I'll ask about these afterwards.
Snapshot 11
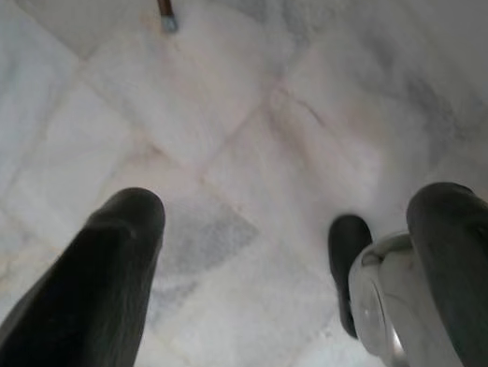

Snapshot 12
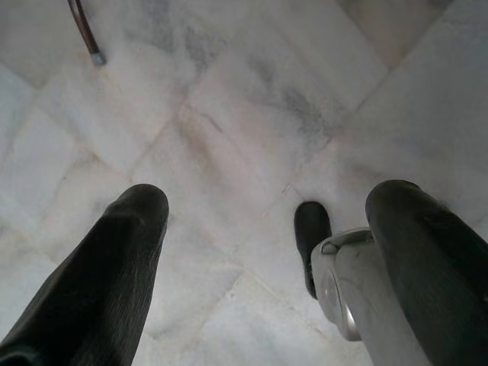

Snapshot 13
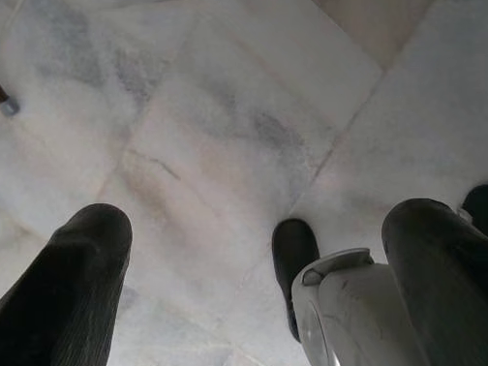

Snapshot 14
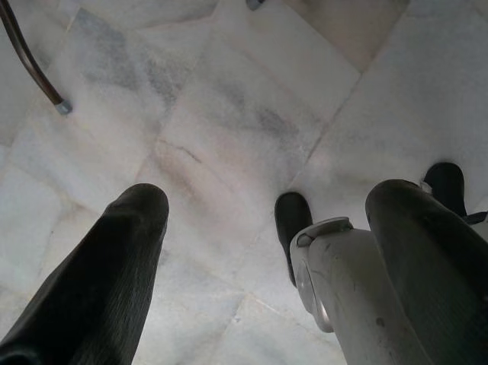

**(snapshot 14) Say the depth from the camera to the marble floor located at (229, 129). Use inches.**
23 inches

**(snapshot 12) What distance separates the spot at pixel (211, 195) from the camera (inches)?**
24 inches

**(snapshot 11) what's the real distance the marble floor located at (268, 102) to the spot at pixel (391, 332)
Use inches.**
17 inches

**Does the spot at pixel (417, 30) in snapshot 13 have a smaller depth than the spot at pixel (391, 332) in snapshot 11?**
no

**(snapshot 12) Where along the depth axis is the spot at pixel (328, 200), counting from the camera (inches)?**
23 inches

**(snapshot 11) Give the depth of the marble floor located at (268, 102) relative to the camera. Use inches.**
23 inches

